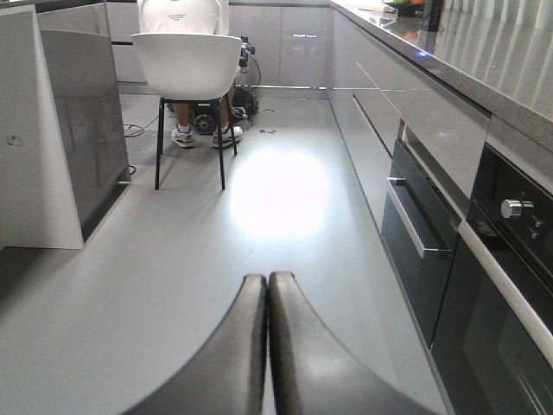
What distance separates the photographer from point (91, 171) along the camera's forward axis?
1819 mm

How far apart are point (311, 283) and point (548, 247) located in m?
1.001

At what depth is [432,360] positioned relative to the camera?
1173mm

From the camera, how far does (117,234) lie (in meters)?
1.838

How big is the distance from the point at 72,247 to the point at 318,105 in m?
2.516

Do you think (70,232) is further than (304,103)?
No

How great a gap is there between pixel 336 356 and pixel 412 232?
1.199 metres

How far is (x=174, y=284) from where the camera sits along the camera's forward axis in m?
1.553

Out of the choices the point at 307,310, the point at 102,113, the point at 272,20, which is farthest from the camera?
the point at 272,20

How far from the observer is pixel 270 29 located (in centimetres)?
370.3

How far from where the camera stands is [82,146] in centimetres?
173.1

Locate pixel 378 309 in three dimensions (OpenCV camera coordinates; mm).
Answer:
(384, 408, 1461)

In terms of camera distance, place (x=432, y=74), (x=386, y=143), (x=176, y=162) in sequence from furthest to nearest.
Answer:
1. (x=176, y=162)
2. (x=386, y=143)
3. (x=432, y=74)

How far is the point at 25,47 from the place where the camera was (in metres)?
1.388

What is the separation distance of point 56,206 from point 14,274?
0.286 meters

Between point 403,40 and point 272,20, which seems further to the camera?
point 272,20

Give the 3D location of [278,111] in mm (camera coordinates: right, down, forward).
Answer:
(109, -639, 3520)

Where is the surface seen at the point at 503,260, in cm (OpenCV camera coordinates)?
(41.6, 12.5, 75.2)

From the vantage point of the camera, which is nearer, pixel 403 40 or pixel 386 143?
pixel 403 40

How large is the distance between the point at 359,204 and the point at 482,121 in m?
1.309

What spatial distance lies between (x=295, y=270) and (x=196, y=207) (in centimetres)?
65.8

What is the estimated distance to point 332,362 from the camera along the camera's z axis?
0.074 m

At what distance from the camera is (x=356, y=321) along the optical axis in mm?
1408
